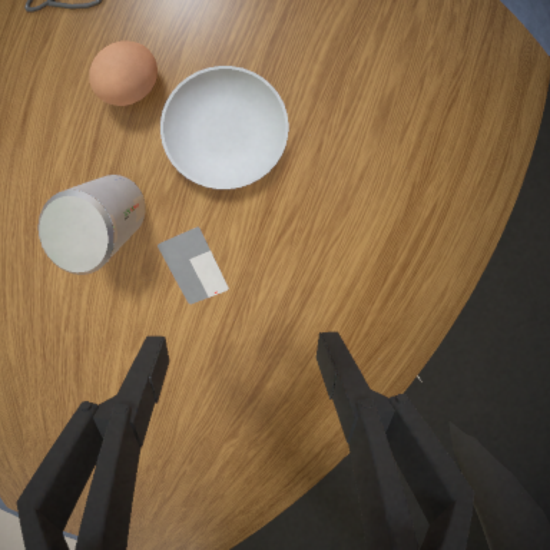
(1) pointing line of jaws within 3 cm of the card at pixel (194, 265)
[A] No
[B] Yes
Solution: [A]
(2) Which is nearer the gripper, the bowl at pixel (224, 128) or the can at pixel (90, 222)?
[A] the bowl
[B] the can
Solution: [B]
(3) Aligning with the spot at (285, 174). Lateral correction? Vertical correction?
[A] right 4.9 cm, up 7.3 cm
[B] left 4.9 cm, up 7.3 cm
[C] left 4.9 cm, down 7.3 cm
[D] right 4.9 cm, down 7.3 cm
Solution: [A]
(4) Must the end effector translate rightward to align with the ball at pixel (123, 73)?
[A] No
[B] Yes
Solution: [A]
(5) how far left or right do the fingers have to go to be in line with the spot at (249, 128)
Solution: right 1.0 cm
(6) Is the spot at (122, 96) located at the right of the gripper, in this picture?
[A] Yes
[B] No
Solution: [B]
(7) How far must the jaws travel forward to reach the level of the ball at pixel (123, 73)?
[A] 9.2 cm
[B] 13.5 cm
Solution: [B]
